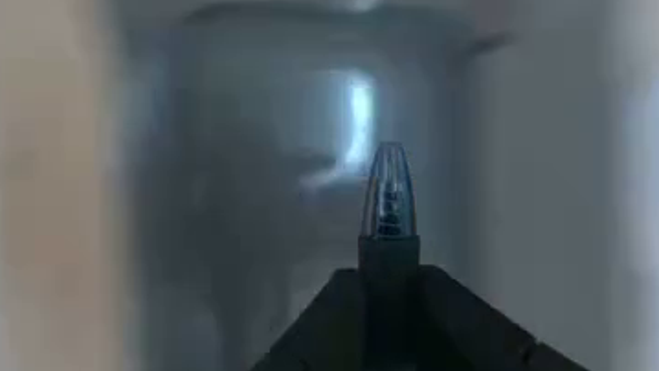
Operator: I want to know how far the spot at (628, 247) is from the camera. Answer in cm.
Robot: 26.1 centimeters
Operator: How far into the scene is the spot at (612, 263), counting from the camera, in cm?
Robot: 26.1 centimeters
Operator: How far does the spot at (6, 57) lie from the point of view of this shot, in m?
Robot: 0.217 meters
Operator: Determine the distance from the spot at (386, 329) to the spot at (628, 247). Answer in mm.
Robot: 204 millimeters
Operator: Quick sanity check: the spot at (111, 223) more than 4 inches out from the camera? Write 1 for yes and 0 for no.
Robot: 1
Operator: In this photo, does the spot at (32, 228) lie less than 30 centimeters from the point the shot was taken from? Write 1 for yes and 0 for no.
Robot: 1
